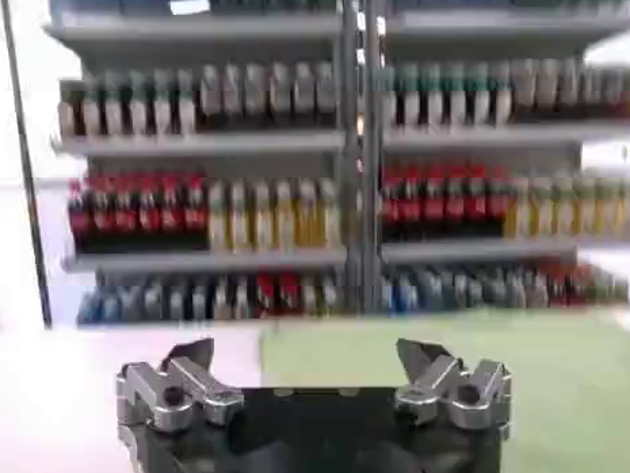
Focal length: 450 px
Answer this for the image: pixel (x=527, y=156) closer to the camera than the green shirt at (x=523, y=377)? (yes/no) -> no
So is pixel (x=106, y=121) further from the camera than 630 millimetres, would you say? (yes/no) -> yes
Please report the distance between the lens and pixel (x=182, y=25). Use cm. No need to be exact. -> 128
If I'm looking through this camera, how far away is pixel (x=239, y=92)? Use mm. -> 1347
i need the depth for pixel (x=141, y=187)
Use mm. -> 1357
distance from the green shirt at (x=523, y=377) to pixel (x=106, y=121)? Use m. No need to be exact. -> 1.29
